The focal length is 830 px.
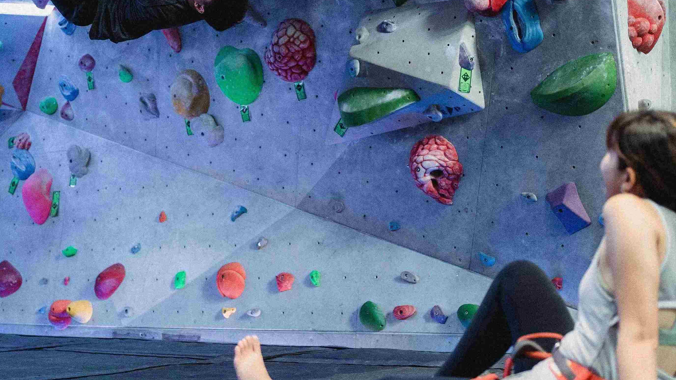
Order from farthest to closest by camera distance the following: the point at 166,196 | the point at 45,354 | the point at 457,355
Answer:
1. the point at 166,196
2. the point at 45,354
3. the point at 457,355

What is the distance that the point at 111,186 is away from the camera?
5500 millimetres

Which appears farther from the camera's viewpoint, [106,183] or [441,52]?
[106,183]

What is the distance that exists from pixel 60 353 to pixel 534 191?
2454mm

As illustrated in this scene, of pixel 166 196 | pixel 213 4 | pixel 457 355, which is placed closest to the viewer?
pixel 457 355

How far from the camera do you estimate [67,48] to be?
18.6 feet

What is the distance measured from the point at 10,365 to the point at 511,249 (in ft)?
7.62

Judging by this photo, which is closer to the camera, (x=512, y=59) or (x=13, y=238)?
(x=512, y=59)

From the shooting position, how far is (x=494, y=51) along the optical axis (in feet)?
12.9

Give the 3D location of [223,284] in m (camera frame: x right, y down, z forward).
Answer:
(-0.66, 0.54, 4.78)

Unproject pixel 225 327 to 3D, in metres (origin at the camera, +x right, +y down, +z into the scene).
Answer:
(-0.64, 0.79, 4.78)

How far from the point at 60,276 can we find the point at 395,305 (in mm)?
2472

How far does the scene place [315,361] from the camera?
146 inches

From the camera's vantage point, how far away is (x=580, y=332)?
1.44 metres

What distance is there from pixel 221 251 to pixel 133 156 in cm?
102

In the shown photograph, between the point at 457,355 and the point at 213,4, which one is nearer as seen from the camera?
the point at 457,355

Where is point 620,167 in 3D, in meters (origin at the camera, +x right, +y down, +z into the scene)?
(0.47, -0.04, 1.40)

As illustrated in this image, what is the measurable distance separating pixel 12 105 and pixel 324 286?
2.92 metres

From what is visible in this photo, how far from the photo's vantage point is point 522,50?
12.6 feet

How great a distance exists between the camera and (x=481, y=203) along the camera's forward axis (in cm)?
407

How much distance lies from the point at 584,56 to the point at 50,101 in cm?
373

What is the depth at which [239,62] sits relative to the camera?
4728 mm

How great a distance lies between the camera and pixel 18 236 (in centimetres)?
576
